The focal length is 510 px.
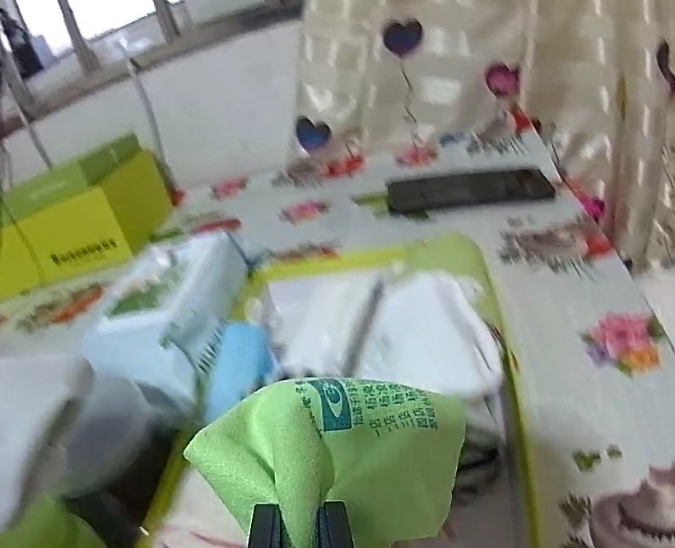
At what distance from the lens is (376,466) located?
128 mm

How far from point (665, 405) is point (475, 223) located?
0.812 feet

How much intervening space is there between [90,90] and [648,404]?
74.1cm

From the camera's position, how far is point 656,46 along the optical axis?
0.414 metres

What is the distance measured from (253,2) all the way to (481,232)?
0.459 metres

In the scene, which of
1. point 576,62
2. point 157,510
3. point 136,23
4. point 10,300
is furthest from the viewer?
point 136,23

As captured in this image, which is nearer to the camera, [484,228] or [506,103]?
[484,228]

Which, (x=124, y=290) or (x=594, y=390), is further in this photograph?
(x=124, y=290)

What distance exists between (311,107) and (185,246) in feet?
1.073

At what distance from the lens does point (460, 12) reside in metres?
0.478

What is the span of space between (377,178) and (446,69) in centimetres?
15.2

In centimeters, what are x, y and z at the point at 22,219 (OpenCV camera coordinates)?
(-36.4, -8.3, 51.5)

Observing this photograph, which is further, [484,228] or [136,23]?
[136,23]

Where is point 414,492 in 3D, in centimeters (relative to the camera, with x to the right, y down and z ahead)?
(2.2, 5.9, 13.0)

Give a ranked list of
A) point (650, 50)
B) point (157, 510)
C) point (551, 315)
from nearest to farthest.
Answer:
point (157, 510)
point (551, 315)
point (650, 50)

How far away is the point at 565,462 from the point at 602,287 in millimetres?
153

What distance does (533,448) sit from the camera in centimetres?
21.8

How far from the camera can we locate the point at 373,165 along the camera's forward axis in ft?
2.038

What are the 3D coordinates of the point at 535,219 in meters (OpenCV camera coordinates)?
(0.172, -0.054, 0.420)

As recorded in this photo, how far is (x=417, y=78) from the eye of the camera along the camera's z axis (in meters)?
0.540

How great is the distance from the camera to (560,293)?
1.050 feet

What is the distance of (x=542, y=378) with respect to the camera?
0.257 meters

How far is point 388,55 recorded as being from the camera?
20.58 inches
